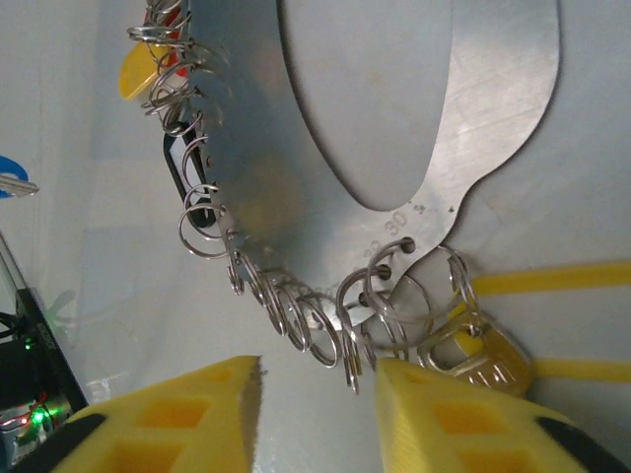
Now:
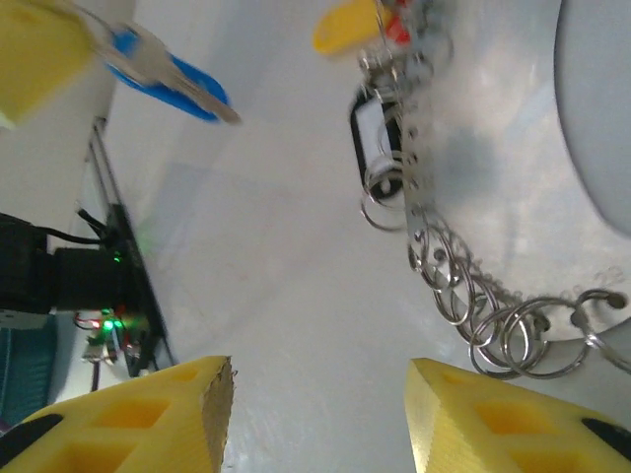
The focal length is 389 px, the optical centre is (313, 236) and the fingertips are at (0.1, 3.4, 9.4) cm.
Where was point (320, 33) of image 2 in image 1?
[123, 84]
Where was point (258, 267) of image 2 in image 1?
[139, 319]
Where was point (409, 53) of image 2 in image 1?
[190, 90]
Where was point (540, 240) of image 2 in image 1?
[320, 233]
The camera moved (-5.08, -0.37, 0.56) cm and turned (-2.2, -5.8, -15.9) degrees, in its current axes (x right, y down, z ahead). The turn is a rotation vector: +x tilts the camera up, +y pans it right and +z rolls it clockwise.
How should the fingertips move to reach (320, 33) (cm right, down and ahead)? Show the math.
Match in image 1: (123, 84)
Lens distortion: small
Corrected for the turn = (123, 84) rotated by (2.2, 5.8, 15.9) degrees = (215, 32)
Parallax in x = 215 - 320 = -105 px
Pixels from centre = 215 - 313 = -98 px
Depth = (focal length · move right - pixels from centre · move ahead) / parallax = (389 · (-5.08) - (-98) · 0.56) / (-105) = (-1976.12 - (-54.88)) / (-105) = -1921.24 / (-105) = 18.3 cm
Right of the camera = (x - centre x) · depth / focal length = (320 - 313) · 18.3 / 389 = 0.3 cm
Down from the camera = (y - centre y) · depth / focal length = (33 - 236) · 18.3 / 389 = -9.5 cm
From the fingertips = (right, down, depth) - fingertips = (0.3, -9.5, 18.3) - (0.1, 3.4, 9.4) = (0.2, -12.9, 8.9) cm
Would the fingertips close on that exact spot? no
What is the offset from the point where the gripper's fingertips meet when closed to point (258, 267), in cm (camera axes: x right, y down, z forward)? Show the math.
Match in image 1: (139, 319)
Lens distortion: small
Corrected for the turn = (139, 319) rotated by (2.2, 5.8, 15.9) degrees = (172, 258)
Parallax in x = 172 - 258 = -86 px
Pixels from centre = 172 - 313 = -141 px
Depth = (focal length · move right - pixels from centre · move ahead) / parallax = (389 · (-5.08) - (-141) · 0.56) / (-86) = (-1976.12 - (-78.96)) / (-86) = -1897.16 / (-86) = 22.1 cm
Right of the camera = (x - centre x) · depth / focal length = (258 - 313) · 22.1 / 389 = -3.1 cm
Down from the camera = (y - centre y) · depth / focal length = (267 - 236) · 22.1 / 389 = 1.8 cm
From the fingertips = (right, down, depth) - fingertips = (-3.1, 1.8, 22.1) - (0.1, 3.4, 9.4) = (-3.2, -1.6, 12.7) cm
Would the fingertips close on that exact spot? no
